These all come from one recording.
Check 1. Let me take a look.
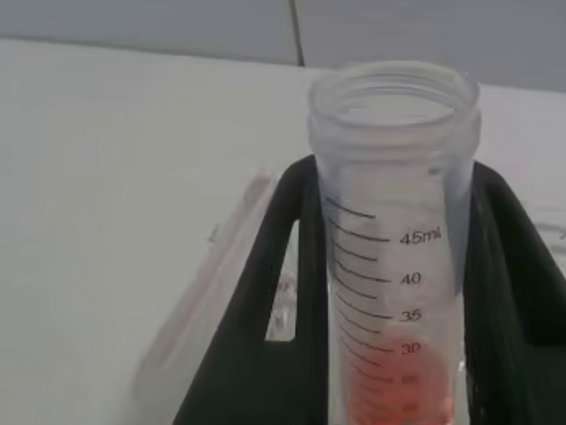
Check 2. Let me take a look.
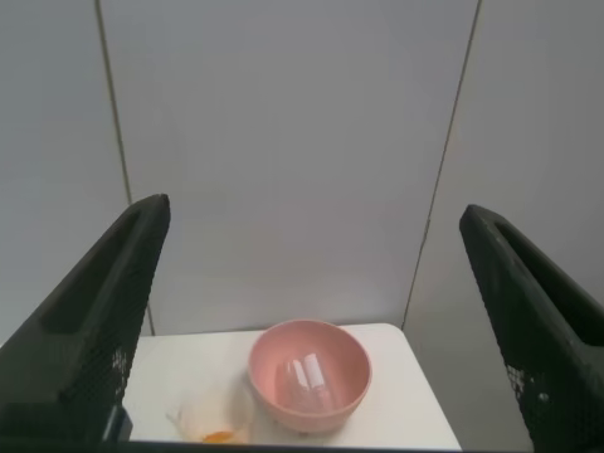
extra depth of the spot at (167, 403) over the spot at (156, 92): 0.067 metres
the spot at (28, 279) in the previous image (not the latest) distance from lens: 0.264 metres
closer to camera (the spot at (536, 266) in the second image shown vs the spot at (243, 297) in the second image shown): the spot at (536, 266) in the second image shown
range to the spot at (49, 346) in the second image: 0.071 metres
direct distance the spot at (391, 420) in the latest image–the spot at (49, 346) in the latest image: 0.510 metres
